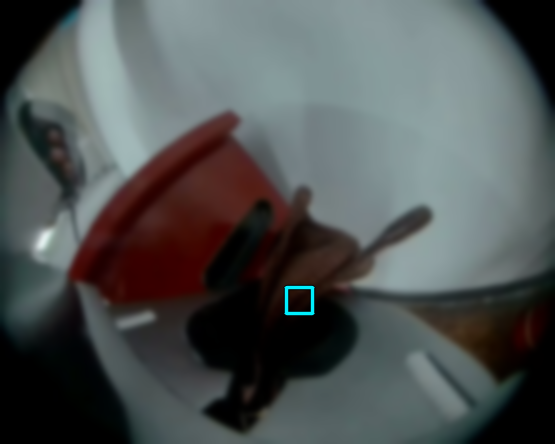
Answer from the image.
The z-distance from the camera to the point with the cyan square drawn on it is 6.7 cm.
